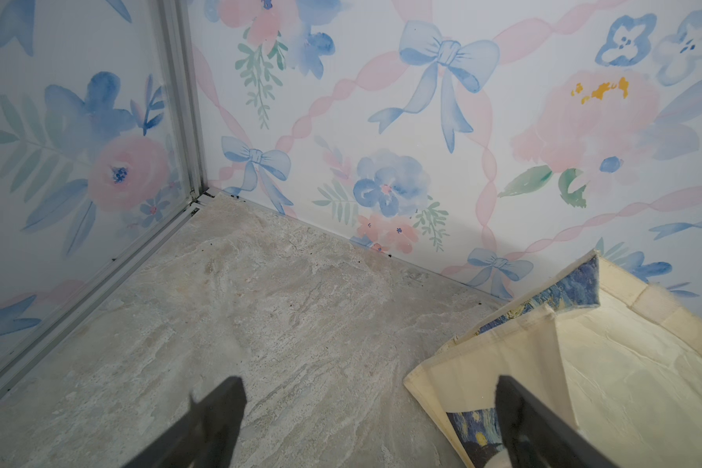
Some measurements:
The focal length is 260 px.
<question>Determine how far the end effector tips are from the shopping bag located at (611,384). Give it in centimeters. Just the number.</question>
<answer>45</answer>
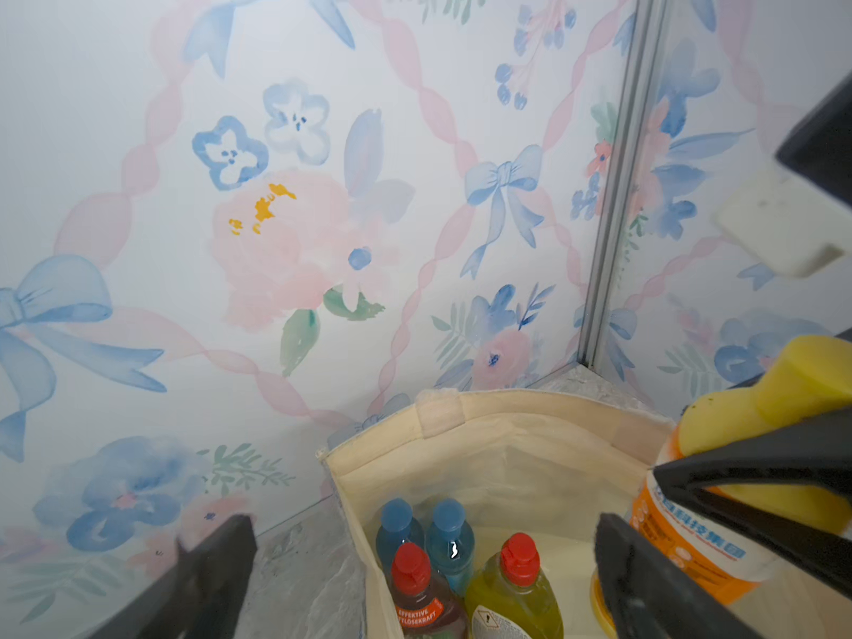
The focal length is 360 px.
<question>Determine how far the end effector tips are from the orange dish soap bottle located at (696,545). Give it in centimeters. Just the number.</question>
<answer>15</answer>
